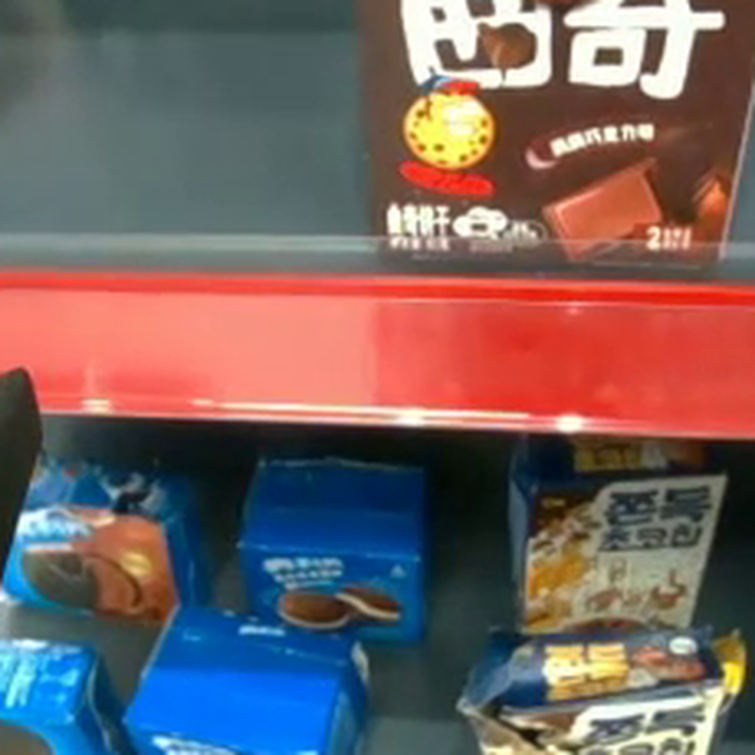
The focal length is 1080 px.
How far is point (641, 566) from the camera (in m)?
0.59
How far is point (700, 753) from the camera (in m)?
0.50
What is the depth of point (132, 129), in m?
0.33
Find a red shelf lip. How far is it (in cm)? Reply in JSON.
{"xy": [372, 326], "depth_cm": 28.4}
